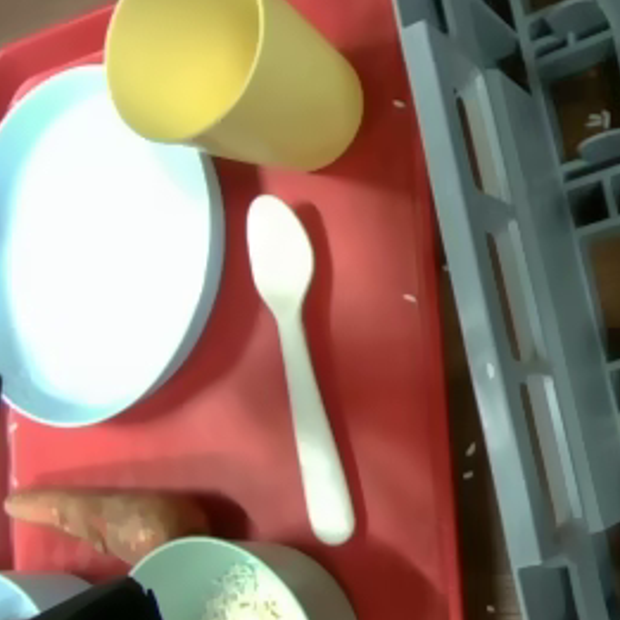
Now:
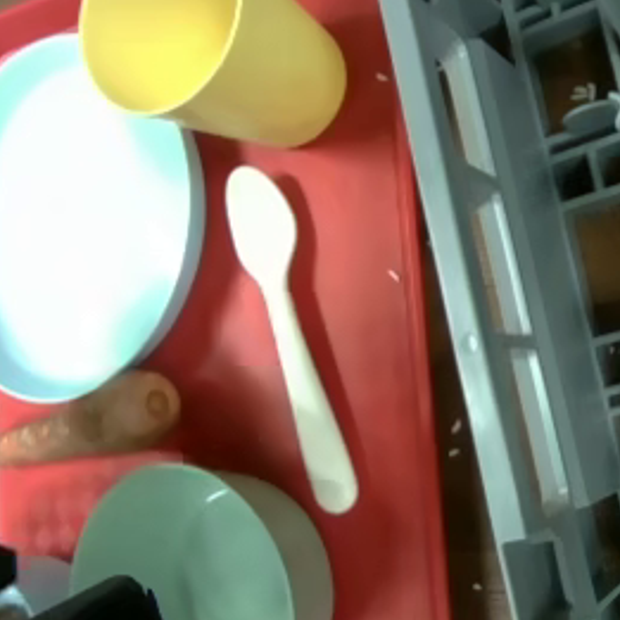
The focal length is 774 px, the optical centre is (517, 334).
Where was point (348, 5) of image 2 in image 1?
[365, 33]
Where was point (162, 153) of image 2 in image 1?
[182, 177]
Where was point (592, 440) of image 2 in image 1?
[606, 464]
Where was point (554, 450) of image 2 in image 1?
[569, 475]
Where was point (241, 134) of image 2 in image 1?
[260, 158]
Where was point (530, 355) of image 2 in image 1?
[546, 381]
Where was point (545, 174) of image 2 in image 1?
[560, 201]
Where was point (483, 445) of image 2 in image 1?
[499, 470]
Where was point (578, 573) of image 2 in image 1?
[592, 597]
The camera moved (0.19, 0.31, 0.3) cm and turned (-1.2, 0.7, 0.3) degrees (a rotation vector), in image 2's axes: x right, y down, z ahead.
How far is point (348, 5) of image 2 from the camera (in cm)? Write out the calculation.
Match in image 1: (365, 33)
Lens distortion: small
Without the rotation = (365, 33) rotated by (1.2, -0.7, -0.3) degrees = (352, 14)
Disparity in y = 14 - 5 = 9 px, too small to triangulate
Estimated depth: about 34.4 cm
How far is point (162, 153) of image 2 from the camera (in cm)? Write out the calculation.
Match in image 1: (182, 177)
Lens distortion: small
Without the rotation = (182, 177) rotated by (1.2, -0.7, -0.3) degrees = (168, 161)
Disparity in y = 161 - 153 = 8 px, too small to triangulate
Estimated depth: about 37.8 cm
